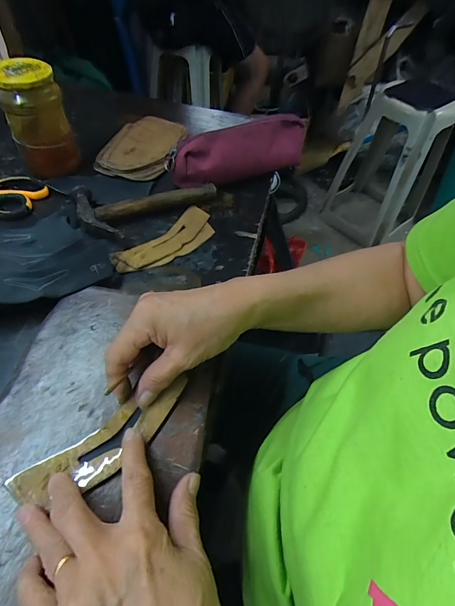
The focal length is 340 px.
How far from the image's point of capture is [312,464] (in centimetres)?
24.2

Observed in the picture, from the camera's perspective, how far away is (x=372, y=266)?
32.9cm

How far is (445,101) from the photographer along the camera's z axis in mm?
1122

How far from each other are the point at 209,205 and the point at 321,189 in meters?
1.453

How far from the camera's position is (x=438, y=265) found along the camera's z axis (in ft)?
0.878

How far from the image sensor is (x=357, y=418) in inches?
8.68

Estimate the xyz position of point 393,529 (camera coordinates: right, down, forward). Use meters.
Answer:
(0.084, 0.114, 0.174)

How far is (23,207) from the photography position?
454 millimetres

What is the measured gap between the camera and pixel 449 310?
197 millimetres

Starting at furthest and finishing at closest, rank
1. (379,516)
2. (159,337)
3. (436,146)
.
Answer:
(436,146) → (159,337) → (379,516)

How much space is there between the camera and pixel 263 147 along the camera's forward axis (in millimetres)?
509

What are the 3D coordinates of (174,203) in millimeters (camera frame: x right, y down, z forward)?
(-72, -136, 470)

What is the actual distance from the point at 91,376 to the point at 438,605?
272mm

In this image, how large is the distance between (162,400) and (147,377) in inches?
1.11

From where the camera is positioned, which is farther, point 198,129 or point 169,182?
point 198,129

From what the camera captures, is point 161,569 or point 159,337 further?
point 159,337

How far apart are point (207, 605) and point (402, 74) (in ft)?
6.771

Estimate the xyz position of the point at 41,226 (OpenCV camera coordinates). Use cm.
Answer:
(-22.8, -9.3, 42.1)

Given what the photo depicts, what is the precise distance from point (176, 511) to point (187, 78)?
2265 millimetres

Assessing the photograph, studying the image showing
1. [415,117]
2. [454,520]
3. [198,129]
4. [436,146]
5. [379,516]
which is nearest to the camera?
[454,520]

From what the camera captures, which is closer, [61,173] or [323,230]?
[61,173]

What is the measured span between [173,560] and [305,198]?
1.770 metres

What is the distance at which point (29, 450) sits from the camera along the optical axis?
0.265 m
